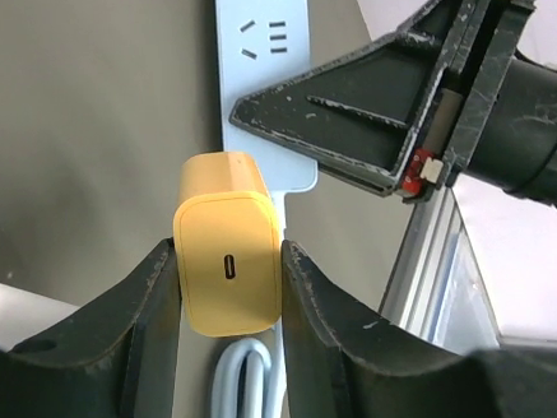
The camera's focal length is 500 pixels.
Looking at the yellow charger plug, would the pale blue-white power strip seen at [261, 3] have to come closer to the camera or go farther from it to end up there?
A) farther
B) closer
B
Looking at the gripper camera image, is the yellow charger plug wider than 40mm?
A) Yes
B) No
B
From the pale blue-white power strip, is the yellow charger plug down or up in the frame?
A) down
B) up
A
